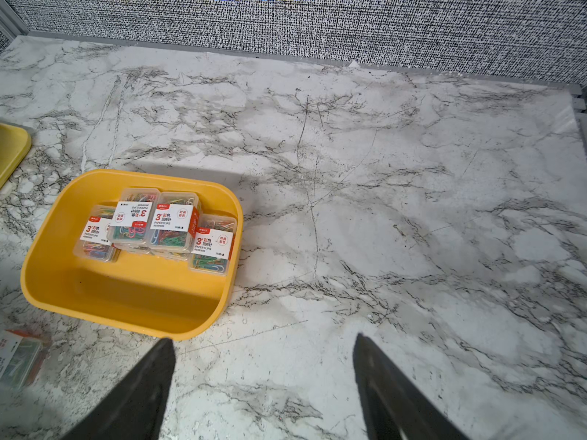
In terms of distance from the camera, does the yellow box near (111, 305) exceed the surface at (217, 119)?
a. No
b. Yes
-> a
